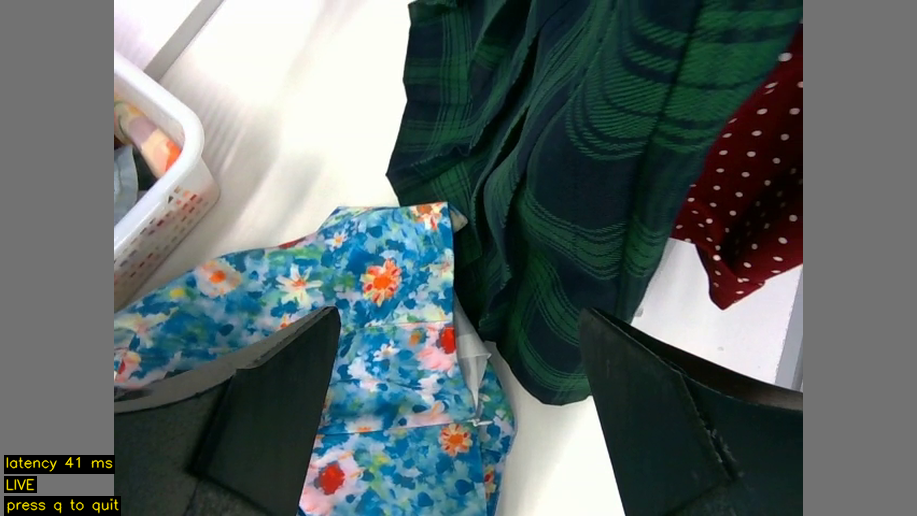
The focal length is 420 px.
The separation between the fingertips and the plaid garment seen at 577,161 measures 6.8cm.
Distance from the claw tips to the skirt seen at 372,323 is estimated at 20.6cm.
